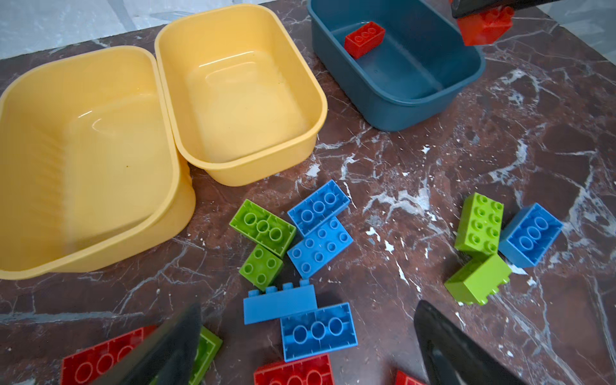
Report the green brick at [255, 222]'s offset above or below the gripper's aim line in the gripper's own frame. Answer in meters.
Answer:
Move 0.043 meters down.
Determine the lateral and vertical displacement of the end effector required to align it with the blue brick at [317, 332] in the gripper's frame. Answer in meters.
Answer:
It's 0.011 meters to the right and 0.104 meters down.
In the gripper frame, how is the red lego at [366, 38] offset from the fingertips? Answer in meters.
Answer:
Measured from the fingertips in the gripper frame, the red lego at [366, 38] lies 0.103 meters to the right, 0.139 meters up and 0.357 meters forward.
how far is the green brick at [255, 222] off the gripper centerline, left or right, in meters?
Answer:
Looks like 0.052 meters to the left.
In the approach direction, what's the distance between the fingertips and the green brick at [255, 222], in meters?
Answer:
The green brick at [255, 222] is 0.132 meters ahead.
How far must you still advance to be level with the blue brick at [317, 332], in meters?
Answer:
0.059 meters forward.
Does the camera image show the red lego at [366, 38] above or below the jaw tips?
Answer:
In the camera image, the red lego at [366, 38] is above the jaw tips.
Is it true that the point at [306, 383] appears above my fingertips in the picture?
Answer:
No.
